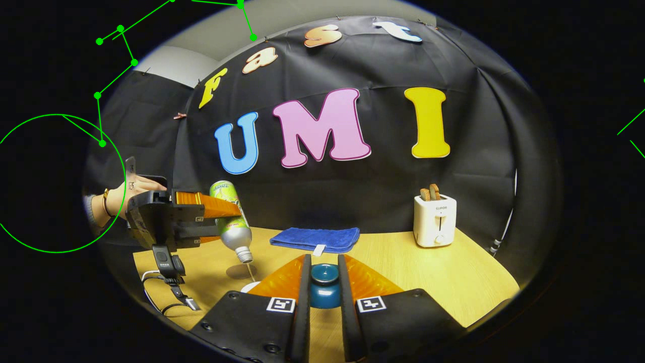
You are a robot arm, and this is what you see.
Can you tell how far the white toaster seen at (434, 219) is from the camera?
14.8 in
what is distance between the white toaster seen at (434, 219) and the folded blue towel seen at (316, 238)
18.3 in
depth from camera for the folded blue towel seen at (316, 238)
25.3 in
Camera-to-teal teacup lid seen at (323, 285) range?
3.7 in
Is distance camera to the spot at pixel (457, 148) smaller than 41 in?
yep
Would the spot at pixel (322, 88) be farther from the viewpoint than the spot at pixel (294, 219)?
nope
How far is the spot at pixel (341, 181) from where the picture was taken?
25.5 in
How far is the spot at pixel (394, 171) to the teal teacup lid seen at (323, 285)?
21.9 in
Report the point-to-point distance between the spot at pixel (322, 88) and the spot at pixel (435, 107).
18.6 in
